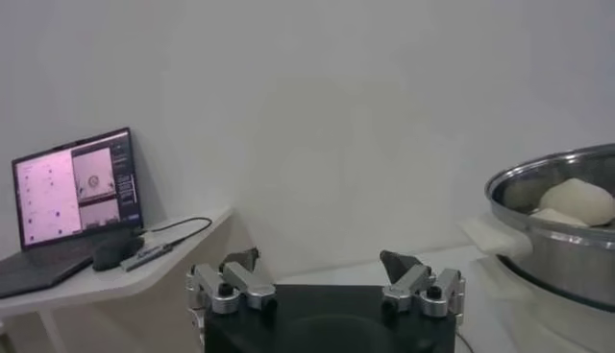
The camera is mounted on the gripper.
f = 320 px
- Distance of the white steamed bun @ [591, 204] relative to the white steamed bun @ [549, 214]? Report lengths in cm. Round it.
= 7
